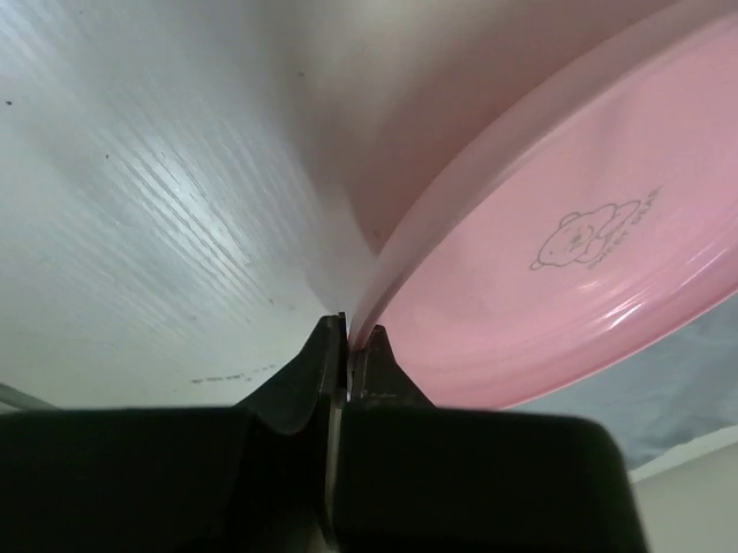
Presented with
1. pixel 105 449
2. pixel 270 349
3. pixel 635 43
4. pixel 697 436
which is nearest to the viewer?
pixel 105 449

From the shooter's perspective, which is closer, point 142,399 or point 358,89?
point 358,89

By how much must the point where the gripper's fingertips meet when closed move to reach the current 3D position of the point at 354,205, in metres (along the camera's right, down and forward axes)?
(0.001, -0.043, 0.010)

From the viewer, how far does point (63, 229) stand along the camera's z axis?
0.135 metres

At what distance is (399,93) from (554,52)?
50mm

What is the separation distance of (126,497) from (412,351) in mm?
156

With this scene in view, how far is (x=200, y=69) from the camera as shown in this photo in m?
0.113

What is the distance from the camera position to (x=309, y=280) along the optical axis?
0.182m

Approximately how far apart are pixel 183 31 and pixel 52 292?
99 millimetres

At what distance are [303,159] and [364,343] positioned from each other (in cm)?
6.1

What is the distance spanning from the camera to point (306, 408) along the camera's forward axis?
7.8 centimetres

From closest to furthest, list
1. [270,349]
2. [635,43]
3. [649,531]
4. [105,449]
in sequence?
[105,449], [635,43], [270,349], [649,531]

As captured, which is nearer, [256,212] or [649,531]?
[256,212]

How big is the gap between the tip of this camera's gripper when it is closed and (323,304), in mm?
48

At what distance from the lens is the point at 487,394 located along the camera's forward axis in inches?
8.72

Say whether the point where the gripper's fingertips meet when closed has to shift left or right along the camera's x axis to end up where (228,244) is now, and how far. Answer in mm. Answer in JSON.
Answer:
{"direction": "left", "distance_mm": 42}

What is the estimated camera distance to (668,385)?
0.420 m

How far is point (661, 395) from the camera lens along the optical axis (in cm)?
43.8

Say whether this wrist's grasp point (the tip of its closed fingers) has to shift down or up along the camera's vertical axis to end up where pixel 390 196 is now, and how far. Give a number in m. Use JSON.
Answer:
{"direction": "up", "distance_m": 0.047}

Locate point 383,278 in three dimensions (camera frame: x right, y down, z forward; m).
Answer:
(0.004, -0.001, 0.111)

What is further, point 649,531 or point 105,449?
point 649,531

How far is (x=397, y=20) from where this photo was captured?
118mm

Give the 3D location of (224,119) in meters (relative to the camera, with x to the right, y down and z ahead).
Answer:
(-0.040, -0.044, 0.124)

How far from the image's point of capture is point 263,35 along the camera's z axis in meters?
0.111

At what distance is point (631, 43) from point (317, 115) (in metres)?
0.079

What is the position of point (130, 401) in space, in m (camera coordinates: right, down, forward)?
(-0.110, 0.056, 0.208)

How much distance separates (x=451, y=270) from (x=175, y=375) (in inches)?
5.24
